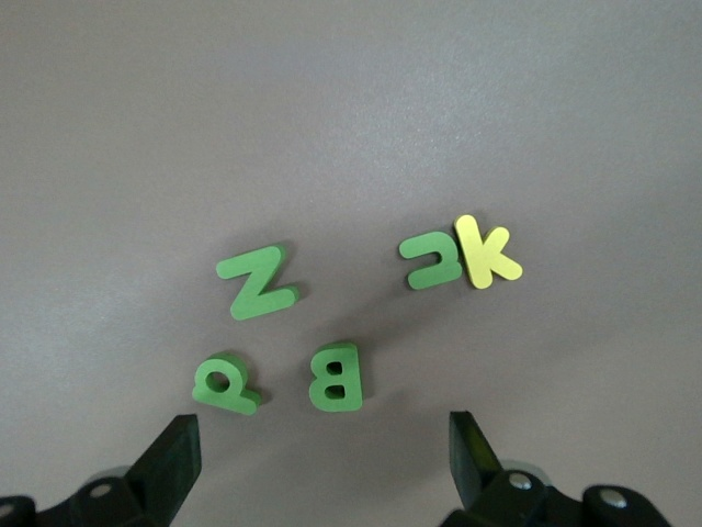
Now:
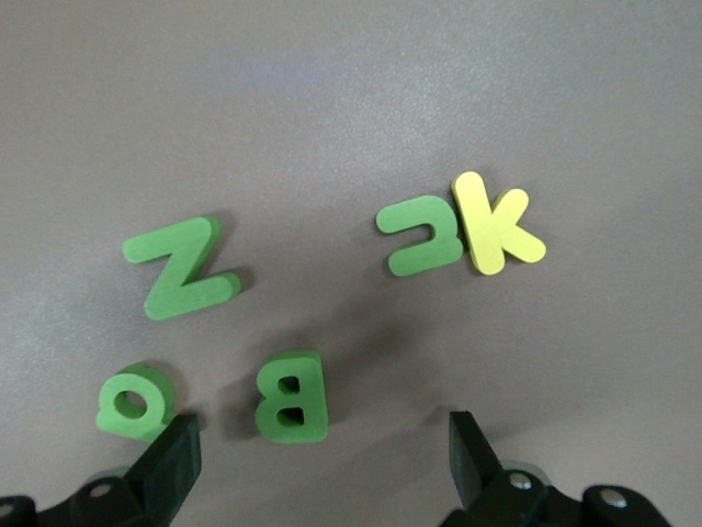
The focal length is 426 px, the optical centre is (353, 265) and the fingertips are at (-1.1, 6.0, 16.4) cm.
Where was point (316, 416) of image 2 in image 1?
[353, 392]
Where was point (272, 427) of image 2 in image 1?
[321, 399]
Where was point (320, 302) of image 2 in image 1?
[357, 307]
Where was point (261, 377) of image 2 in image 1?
[314, 362]
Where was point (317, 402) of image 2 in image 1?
[355, 381]
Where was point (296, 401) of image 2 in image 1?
[339, 380]
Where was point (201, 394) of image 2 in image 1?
[268, 375]
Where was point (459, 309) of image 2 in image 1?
[459, 313]
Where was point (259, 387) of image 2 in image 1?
[312, 369]
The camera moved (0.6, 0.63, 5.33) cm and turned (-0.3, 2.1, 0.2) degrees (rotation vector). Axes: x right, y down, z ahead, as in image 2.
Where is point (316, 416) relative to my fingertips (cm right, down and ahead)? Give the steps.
Match in image 1: (353, 392)
Lens distortion: small
With the camera's turn undone = (353, 392) rotated by (0.3, -2.1, -0.2) degrees = (338, 390)
Parallax in y = 390 - 416 = -26 px
Pixels from centre = 390 - 265 = 125 px
Depth = (focal length · move down - pixels from centre · move ahead) / parallax = (426 · 0.63 - 125 · 5.33) / (-26) = (268.38 - 666.25) / (-26) = -397.87 / (-26) = 15.3 cm
Right of the camera = (x - centre x) · depth / focal length = (316 - 353) · 15.3 / 426 = -1.3 cm
Down from the camera = (y - centre y) · depth / focal length = (416 - 265) · 15.3 / 426 = 5.4 cm
Offset = (right, down, depth) - fingertips = (-1.3, 5.4, 15.3) - (-1.1, 6.0, 16.4) = (-0.2, -0.6, -1.1) cm
Would closing now pinch that exact spot? yes
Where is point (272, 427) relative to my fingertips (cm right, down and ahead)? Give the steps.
Match in image 1: (321, 399)
Lens distortion: small
With the camera's turn undone = (321, 399) rotated by (0.3, -2.1, -0.2) degrees = (306, 397)
Parallax in x = 306 - 272 = 34 px
Pixels from centre = 306 - 353 = -47 px
Depth = (focal length · move right - pixels from centre · move ahead) / parallax = (426 · 0.6 - (-47) · 5.33) / 34 = (255.6 - (-250.51)) / 34 = 506.11 / 34 = 14.9 cm
Right of the camera = (x - centre x) · depth / focal length = (272 - 353) · 14.9 / 426 = -2.8 cm
Down from the camera = (y - centre y) · depth / focal length = (427 - 265) · 14.9 / 426 = 5.7 cm
Offset = (right, down, depth) - fingertips = (-2.8, 5.7, 14.9) - (-1.1, 6.0, 16.4) = (-1.7, -0.3, -1.5) cm
Would closing now pinch that exact spot? yes
